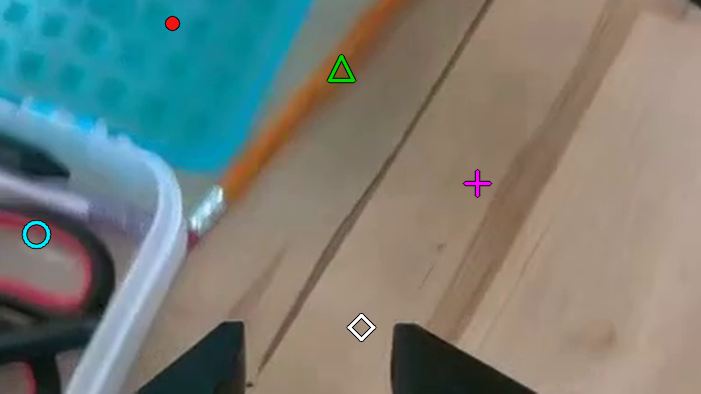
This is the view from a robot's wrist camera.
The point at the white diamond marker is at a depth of 8 in.
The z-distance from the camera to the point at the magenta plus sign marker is 9 in.
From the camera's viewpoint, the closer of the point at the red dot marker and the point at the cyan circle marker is the point at the cyan circle marker.
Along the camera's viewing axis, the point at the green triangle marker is 9 in out.
